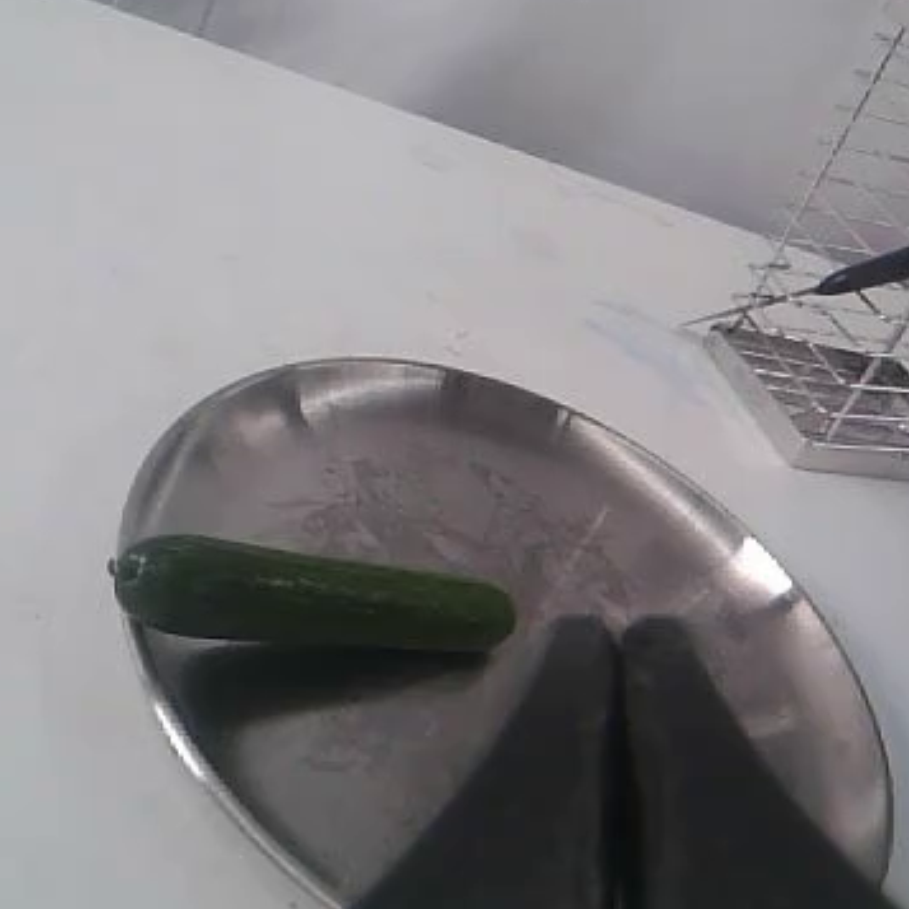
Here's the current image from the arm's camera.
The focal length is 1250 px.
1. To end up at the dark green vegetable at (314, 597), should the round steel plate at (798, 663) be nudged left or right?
left
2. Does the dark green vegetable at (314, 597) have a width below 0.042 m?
yes
